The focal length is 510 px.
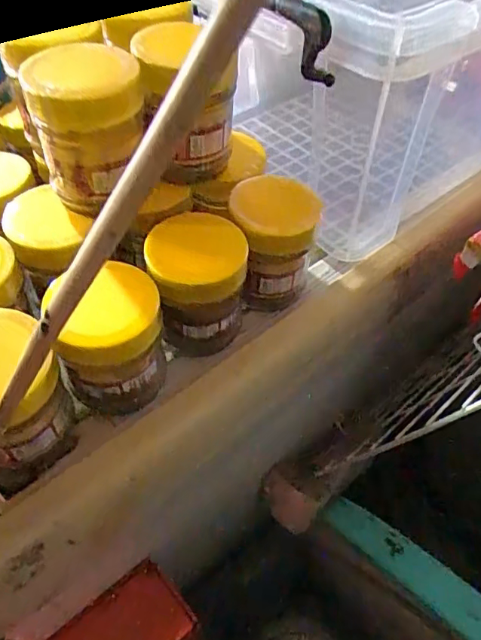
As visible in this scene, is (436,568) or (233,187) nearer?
(233,187)

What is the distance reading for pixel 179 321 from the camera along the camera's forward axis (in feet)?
1.165

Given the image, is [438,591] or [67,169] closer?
[67,169]

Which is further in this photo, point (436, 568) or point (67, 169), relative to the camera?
point (436, 568)

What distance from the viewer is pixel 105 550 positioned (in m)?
0.353

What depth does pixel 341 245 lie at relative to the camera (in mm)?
467

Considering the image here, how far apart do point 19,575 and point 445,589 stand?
37.1cm

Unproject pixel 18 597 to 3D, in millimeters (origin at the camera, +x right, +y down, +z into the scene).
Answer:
(-135, 169, 310)

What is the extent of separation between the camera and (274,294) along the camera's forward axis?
406 millimetres

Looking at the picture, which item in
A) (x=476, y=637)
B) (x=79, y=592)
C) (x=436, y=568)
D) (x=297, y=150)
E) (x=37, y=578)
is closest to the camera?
(x=37, y=578)

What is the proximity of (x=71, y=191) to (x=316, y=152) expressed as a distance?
0.306 m

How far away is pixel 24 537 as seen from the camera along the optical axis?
29.9cm

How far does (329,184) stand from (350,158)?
0.039m

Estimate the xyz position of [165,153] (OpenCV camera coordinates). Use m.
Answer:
(-0.048, -0.107, 0.328)

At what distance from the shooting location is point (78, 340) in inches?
11.34

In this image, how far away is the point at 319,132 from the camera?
1.693 feet

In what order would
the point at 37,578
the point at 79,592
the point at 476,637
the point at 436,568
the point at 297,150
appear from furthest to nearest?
the point at 297,150
the point at 436,568
the point at 476,637
the point at 79,592
the point at 37,578

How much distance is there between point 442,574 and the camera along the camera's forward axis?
0.476m

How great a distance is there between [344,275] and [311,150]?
0.583 feet

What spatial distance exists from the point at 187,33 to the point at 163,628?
0.416m

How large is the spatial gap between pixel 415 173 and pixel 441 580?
39.8cm

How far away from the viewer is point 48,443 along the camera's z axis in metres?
0.312

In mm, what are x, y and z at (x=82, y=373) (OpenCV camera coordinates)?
(-97, 33, 313)
